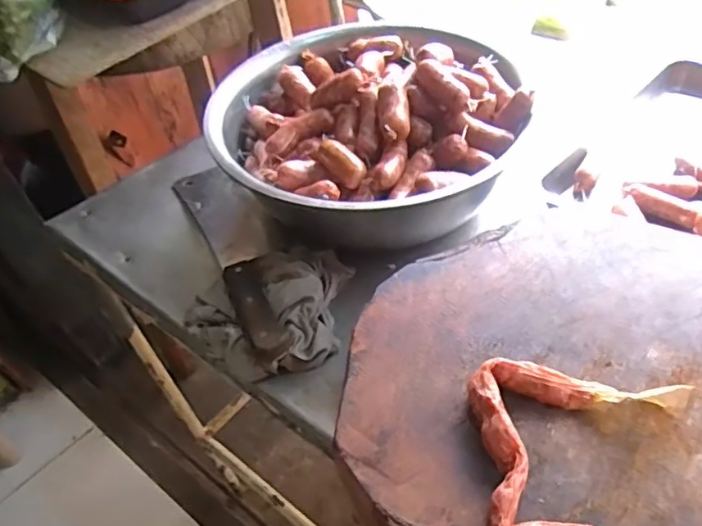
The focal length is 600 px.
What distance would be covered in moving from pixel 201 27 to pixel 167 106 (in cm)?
51.3

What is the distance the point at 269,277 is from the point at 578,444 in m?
0.37

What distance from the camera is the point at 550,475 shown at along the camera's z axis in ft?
1.25

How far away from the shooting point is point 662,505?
0.35 meters

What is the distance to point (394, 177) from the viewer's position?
618mm

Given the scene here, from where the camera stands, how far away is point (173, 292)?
70.6 centimetres

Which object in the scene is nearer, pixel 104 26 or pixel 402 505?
pixel 402 505

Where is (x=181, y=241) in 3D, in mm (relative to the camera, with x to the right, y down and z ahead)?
(-195, -23, 745)

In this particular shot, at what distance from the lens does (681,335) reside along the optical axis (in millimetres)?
443

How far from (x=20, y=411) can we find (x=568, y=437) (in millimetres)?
1346

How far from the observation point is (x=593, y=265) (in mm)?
505

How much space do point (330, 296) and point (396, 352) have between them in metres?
0.20

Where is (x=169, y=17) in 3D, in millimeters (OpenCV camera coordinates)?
(-236, -326, 862)

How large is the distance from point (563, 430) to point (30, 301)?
50.46 inches

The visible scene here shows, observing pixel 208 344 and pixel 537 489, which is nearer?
pixel 537 489

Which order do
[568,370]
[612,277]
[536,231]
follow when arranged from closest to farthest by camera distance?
[568,370] < [612,277] < [536,231]

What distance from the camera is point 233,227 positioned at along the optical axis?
0.73 metres

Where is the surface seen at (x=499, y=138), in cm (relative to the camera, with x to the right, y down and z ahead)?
(16.3, -13.3, 63.8)

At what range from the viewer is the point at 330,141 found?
636mm

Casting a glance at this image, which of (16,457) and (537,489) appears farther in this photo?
(16,457)

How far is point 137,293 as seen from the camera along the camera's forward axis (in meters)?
0.70

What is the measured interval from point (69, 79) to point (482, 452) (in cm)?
68.6

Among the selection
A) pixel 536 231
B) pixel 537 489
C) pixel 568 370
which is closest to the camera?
pixel 537 489
